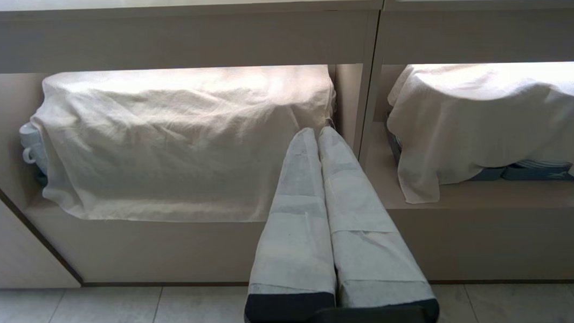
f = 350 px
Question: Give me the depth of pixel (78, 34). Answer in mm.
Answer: 543

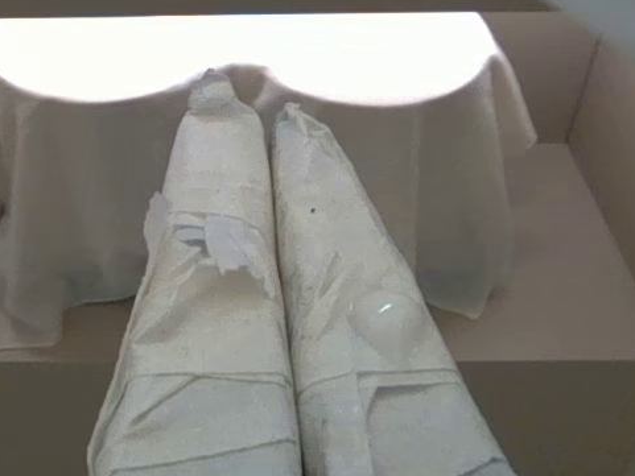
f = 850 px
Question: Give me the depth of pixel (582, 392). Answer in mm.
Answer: 952

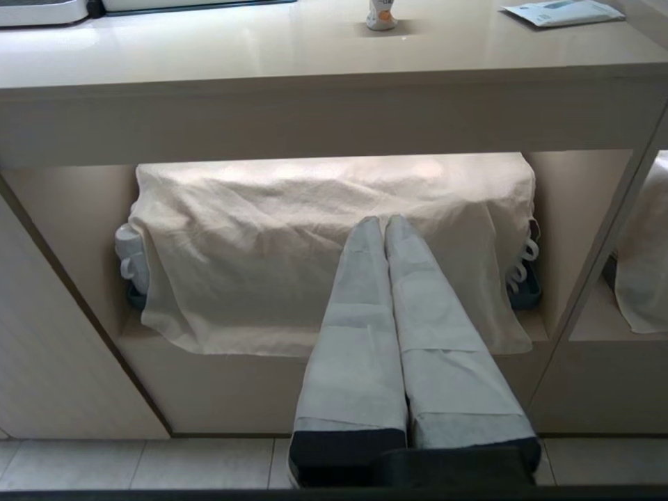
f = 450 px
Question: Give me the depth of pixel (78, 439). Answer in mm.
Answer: 1130

